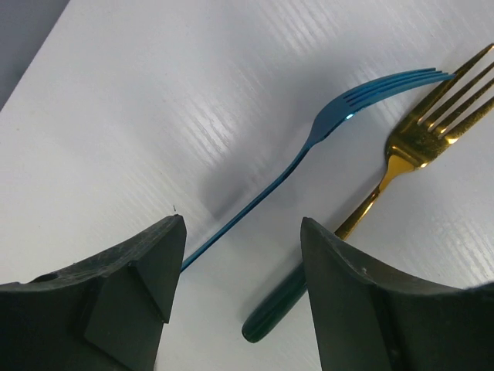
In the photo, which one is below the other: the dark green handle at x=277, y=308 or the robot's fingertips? The dark green handle at x=277, y=308 appears below the robot's fingertips in the photo.
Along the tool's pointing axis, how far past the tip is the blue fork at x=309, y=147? 2.0 cm or so.
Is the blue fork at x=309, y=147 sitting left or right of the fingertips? I'm going with right.
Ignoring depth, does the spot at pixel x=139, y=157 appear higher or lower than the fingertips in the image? The spot at pixel x=139, y=157 is higher in the image.
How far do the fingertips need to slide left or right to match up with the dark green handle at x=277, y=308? My estimate is 2.1 cm right.
